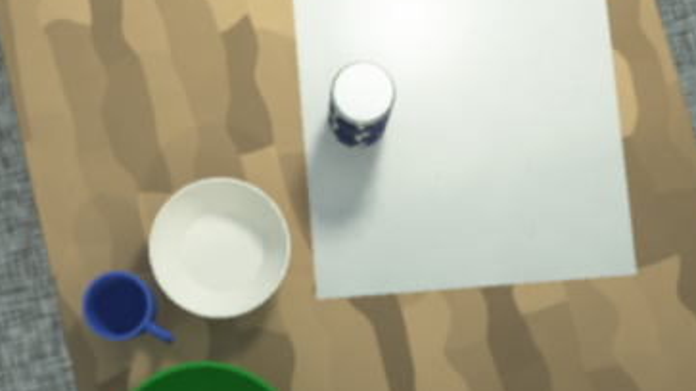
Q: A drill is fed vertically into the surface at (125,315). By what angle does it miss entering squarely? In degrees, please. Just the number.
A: 0
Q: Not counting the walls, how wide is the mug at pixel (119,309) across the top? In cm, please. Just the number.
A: 6.3
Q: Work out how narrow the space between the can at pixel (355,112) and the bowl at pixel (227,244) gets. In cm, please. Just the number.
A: 10.3
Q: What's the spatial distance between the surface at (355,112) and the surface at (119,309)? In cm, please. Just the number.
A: 33.6
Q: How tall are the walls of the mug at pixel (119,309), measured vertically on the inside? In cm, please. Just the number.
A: 5.9
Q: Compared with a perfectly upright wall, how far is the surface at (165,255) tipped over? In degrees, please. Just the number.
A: 33
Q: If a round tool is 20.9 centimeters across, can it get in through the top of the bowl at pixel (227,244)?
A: no
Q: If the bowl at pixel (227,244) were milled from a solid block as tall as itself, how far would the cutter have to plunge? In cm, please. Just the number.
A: 4.3
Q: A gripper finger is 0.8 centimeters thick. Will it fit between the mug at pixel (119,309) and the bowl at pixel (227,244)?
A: yes
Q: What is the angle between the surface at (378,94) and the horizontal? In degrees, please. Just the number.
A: 0
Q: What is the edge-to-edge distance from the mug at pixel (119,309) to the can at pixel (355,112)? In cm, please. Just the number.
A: 26.0
